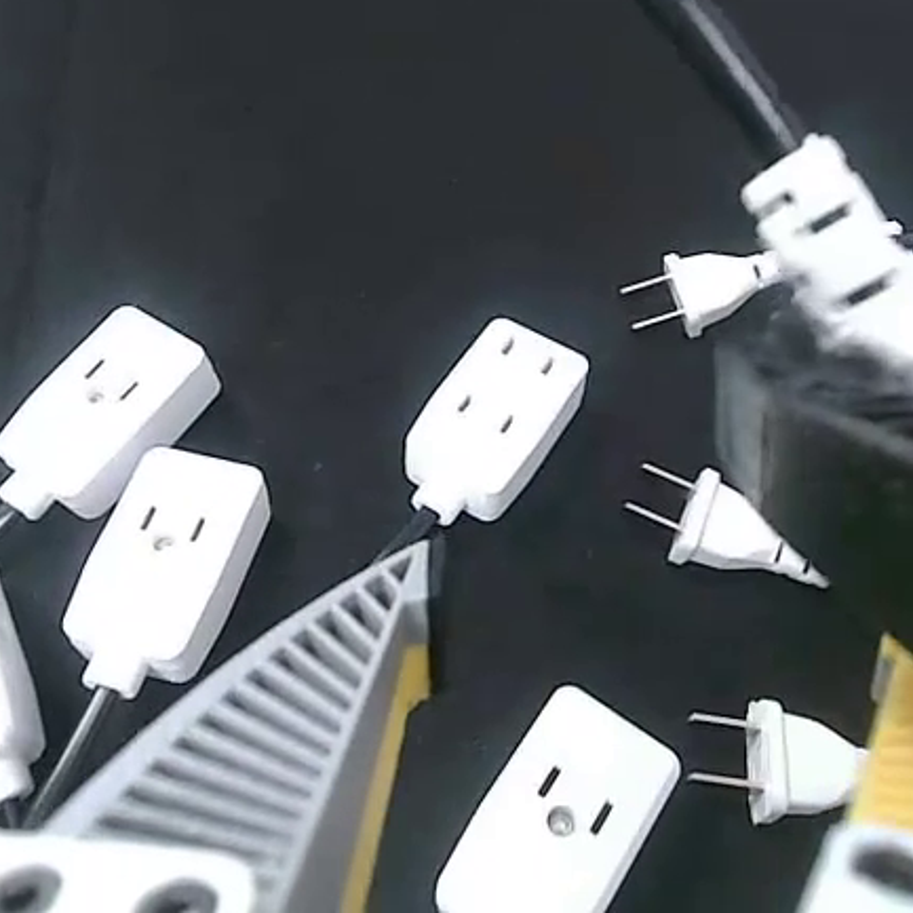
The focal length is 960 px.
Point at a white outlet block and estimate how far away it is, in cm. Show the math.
Location: (553, 840)
Edge pixels: (490, 790), (627, 868)
Size in the image = sqrt((627 - 490)^2 + (868 - 790)^2) = 158 px
Real size ≈ 3.1 cm
Distance from the camera = focal length * real size / size in the image = 960 * 3.1 / 158 = 18.8 cm
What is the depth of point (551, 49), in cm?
37.2
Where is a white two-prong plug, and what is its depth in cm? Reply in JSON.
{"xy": [806, 766], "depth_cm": 21.5}
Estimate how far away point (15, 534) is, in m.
0.242
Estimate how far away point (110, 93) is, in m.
0.341
